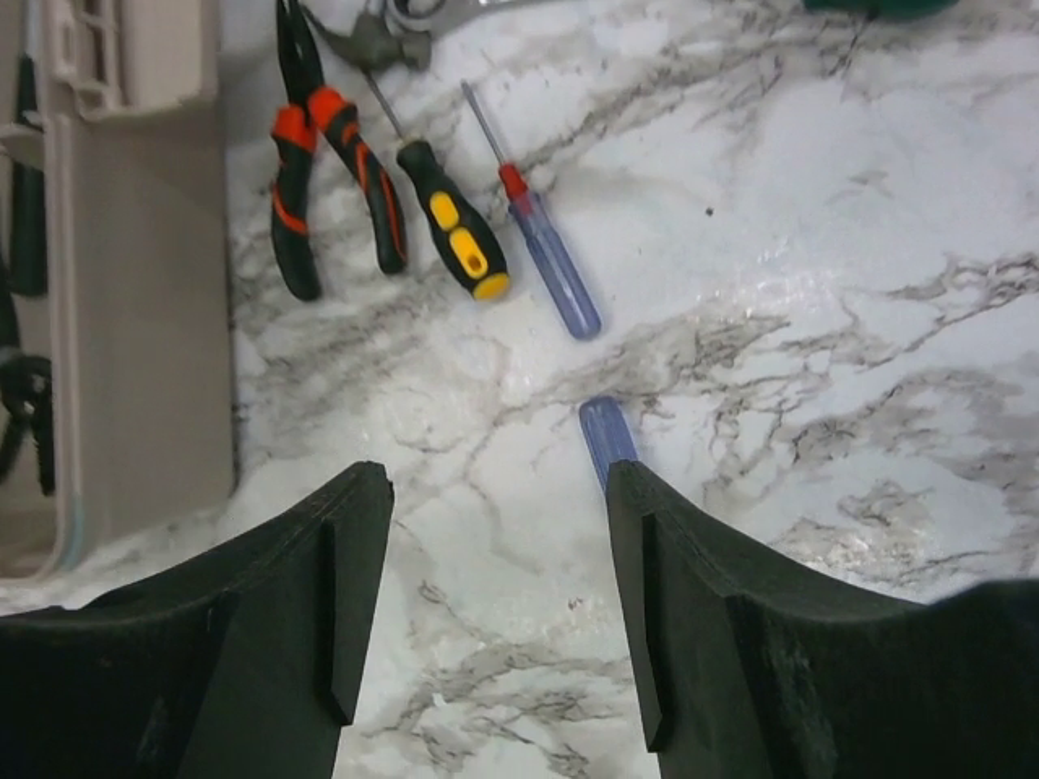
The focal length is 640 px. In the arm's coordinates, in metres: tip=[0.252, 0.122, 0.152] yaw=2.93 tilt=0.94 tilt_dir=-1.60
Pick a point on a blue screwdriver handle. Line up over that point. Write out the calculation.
Blue screwdriver handle: at (604, 440)
Going straight down, the gripper lands at: (585, 450)
Error right in the image ≈ 0.009 m
Error up in the image ≈ 0.005 m
Image right, in the arm's axes = (cos(yaw), sin(yaw)) = (cos(2.93), sin(2.93)) = (-0.978, 0.210)
Image up, in the arm's axes = (-sin(yaw), cos(yaw)) = (-0.210, -0.978)
Move = error right · image right + error up · image up = 0.009 · (-0.978, 0.210) + 0.005 · (-0.210, -0.978) = (-0.010, -0.003) m
New position = tip + move = (0.252, 0.122) + (-0.010, -0.003) = (0.242, 0.119) m
Distance to move = √((-0.010)² + (-0.003)²) = 0.010 m
Lined up to begin with (within 0.02 m)? 0.010 < 0.02, so yes
